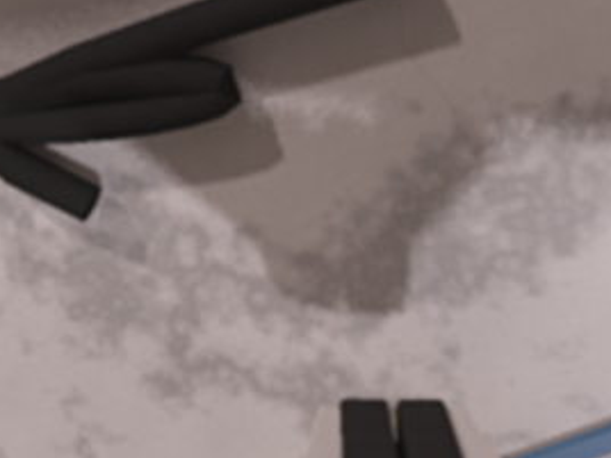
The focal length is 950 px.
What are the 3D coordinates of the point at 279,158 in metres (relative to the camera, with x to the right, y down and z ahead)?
(-0.004, -0.011, 0.152)

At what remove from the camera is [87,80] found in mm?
145

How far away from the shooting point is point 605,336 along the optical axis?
0.155m

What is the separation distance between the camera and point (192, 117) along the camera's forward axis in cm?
14.5

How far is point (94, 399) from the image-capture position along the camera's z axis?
0.177 meters

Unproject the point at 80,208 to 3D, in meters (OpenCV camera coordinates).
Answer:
(-0.037, -0.003, 0.154)

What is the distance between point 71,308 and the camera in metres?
0.170

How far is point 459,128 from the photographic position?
5.72 inches

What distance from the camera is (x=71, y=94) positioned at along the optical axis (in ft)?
0.482

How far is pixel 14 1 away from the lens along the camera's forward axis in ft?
0.489

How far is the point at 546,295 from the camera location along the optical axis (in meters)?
0.154

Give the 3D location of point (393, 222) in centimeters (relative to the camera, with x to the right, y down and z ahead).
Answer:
(1.4, -0.1, 15.3)
